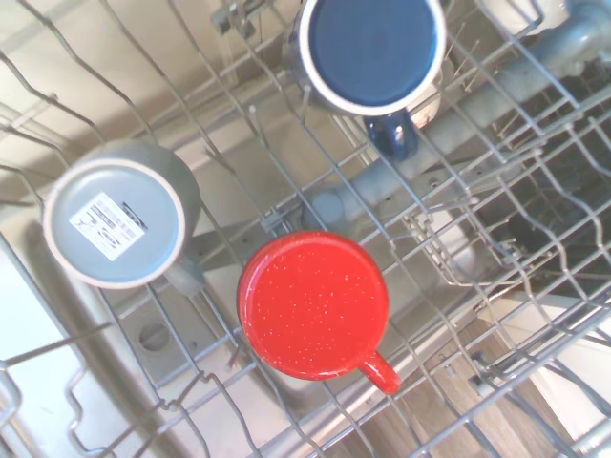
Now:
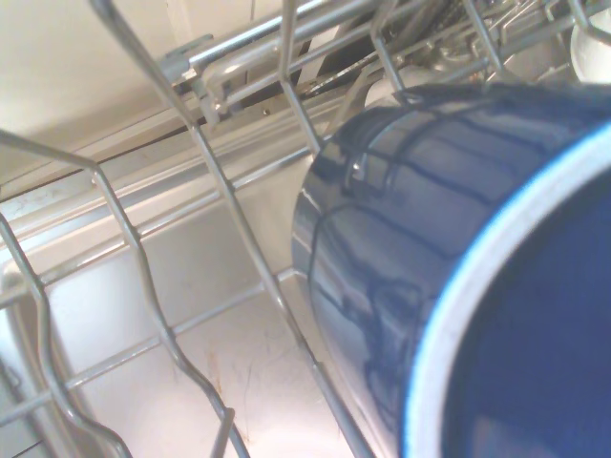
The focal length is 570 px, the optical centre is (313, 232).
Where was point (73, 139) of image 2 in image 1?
[156, 108]
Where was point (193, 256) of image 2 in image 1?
[243, 166]
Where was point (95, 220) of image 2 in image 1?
[180, 148]
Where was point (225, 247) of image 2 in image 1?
[263, 159]
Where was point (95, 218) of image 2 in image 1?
[180, 146]
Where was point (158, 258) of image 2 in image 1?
[222, 170]
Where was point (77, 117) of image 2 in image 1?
[158, 90]
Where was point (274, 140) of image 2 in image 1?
[285, 85]
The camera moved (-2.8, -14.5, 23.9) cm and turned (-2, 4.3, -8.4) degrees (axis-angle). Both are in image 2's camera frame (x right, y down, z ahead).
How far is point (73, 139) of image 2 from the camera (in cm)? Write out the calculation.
Match in image 1: (156, 108)
Lens distortion: small
Without the rotation = (156, 108) rotated by (2, -4.3, 8.4) degrees = (130, 58)
Disparity in y = 58 - 139 = -81 px
Pixels from centre = 58 - 232 = -174 px
Depth = (focal length * move down - pixels from centre * move ahead) / disparity = (570 * (-14.5) - (-174) * 23.9) / (-81) = (-8265 - (-4158.6)) / (-81) = -4106.4 / (-81) = 50.7 cm
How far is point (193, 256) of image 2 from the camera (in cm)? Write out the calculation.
Match in image 1: (243, 166)
Lens distortion: small
Without the rotation = (243, 166) rotated by (2, -4.3, 8.4) degrees = (211, 132)
Disparity in y = 132 - 256 = -124 px
Pixels from centre = 132 - 232 = -100 px
Depth = (focal length * move down - pixels from centre * move ahead) / disparity = (570 * (-14.5) - (-100) * 23.9) / (-124) = (-8265 - (-2390)) / (-124) = -5875 / (-124) = 47.4 cm
